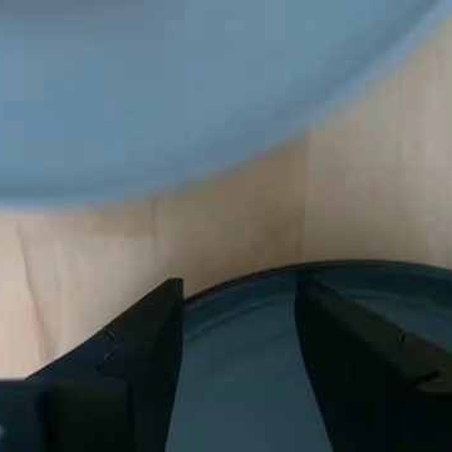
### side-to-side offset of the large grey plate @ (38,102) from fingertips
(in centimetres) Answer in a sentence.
The side offset from the fingertips to the large grey plate @ (38,102) works out to 5.4 centimetres to the left.

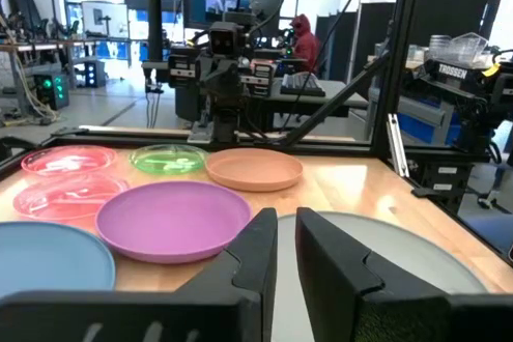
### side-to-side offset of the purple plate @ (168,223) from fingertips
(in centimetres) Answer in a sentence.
The side offset from the fingertips to the purple plate @ (168,223) works out to 12.8 centimetres to the left.

